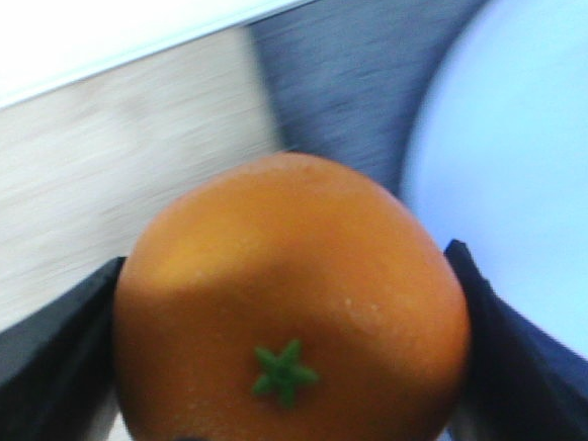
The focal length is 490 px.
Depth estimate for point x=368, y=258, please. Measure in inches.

3.3 inches

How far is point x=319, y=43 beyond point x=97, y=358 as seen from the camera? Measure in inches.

4.9 inches

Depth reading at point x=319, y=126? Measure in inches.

8.5 inches

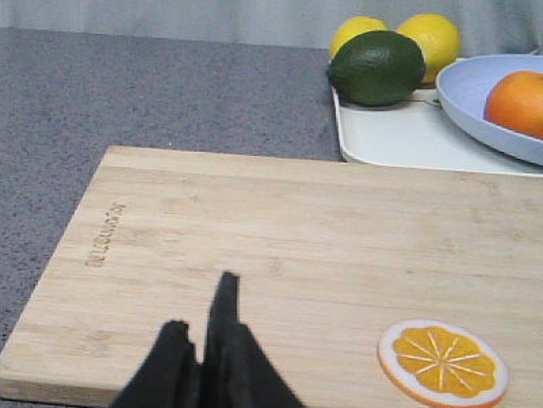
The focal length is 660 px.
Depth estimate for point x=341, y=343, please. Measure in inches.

13.1 inches

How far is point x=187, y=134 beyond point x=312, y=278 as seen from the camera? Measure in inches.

7.3 inches

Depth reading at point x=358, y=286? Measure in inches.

14.7 inches

